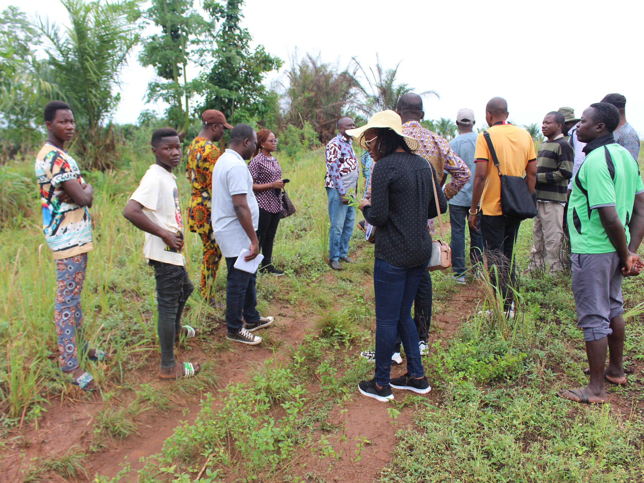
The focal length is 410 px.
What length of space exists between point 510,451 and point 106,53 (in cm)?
1065

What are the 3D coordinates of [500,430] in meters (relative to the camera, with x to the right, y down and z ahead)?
(1.09, 1.16, 2.54)

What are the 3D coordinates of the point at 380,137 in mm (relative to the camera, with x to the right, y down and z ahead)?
(385, -690, 2733)

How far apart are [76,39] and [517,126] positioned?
369 inches

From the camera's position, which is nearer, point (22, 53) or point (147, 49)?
point (22, 53)

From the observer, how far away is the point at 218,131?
3992mm

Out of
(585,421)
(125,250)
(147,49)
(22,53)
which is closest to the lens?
(585,421)

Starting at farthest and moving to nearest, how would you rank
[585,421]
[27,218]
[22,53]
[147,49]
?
[147,49] → [22,53] → [27,218] → [585,421]

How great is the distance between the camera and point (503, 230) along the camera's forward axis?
159 inches

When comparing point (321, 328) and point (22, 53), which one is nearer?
point (321, 328)

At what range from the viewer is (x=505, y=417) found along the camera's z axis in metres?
2.62

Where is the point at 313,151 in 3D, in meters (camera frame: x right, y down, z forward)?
(-0.28, -2.95, 13.49)

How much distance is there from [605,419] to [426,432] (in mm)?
1036

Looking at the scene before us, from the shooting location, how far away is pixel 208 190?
162 inches

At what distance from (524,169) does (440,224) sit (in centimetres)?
163

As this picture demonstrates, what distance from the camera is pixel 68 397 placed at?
2983 millimetres

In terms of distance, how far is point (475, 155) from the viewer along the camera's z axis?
3984 mm

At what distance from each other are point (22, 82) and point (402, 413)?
988 centimetres

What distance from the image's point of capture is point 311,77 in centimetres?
1804

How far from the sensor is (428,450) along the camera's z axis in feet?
7.95

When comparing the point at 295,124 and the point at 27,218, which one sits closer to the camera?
the point at 27,218

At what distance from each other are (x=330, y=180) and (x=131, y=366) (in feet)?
10.7

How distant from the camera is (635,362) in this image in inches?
127
